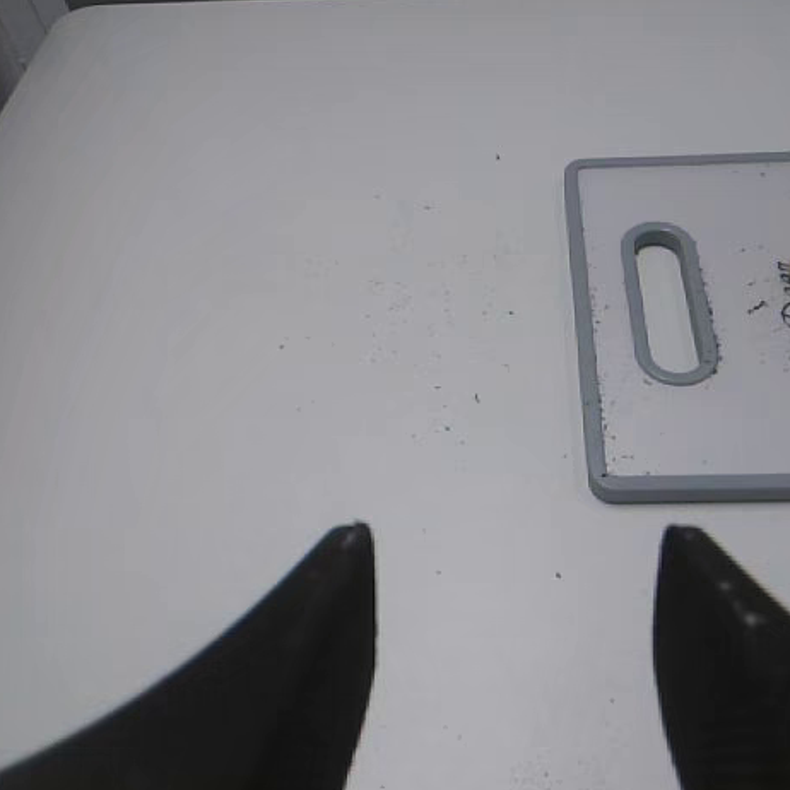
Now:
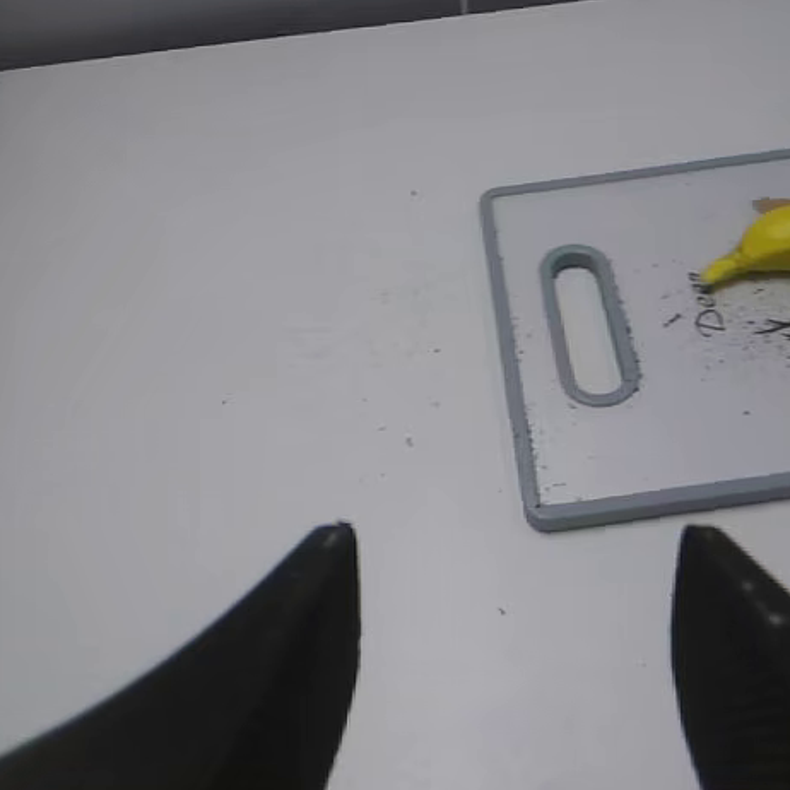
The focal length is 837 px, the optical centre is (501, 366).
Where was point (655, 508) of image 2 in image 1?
[728, 493]
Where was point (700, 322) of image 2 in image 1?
[785, 312]
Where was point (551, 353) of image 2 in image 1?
[628, 327]
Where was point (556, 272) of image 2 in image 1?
[638, 248]
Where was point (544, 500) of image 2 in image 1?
[611, 470]
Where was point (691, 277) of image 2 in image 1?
[780, 267]
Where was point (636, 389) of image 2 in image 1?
[715, 371]
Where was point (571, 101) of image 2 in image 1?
[667, 83]
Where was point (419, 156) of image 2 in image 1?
[508, 122]
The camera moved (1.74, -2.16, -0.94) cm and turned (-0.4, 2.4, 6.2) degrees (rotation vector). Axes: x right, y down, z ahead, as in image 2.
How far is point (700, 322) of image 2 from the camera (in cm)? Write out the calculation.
Match in image 1: (785, 312)
Lens distortion: small
Corrected for the turn = (785, 312) rotated by (0.4, -2.4, -6.2) degrees = (739, 279)
Parallax in y = 279 - 322 = -43 px
Pixels from centre = 279 - 366 = -87 px
Depth = (focal length * move down - pixels from centre * move ahead) / parallax = (837 * (-2.16) - (-87) * (-0.94)) / (-43) = (-1807.92 - 81.78) / (-43) = -1889.7 / (-43) = 43.9 cm
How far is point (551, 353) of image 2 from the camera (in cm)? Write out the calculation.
Match in image 1: (628, 327)
Lens distortion: small
Corrected for the turn = (628, 327) rotated by (0.4, -2.4, -6.2) degrees = (587, 310)
Parallax in y = 310 - 353 = -43 px
Pixels from centre = 310 - 366 = -56 px
Depth = (focal length * move down - pixels from centre * move ahead) / parallax = (837 * (-2.16) - (-56) * (-0.94)) / (-43) = (-1807.92 - 52.64) / (-43) = -1860.56 / (-43) = 43.3 cm
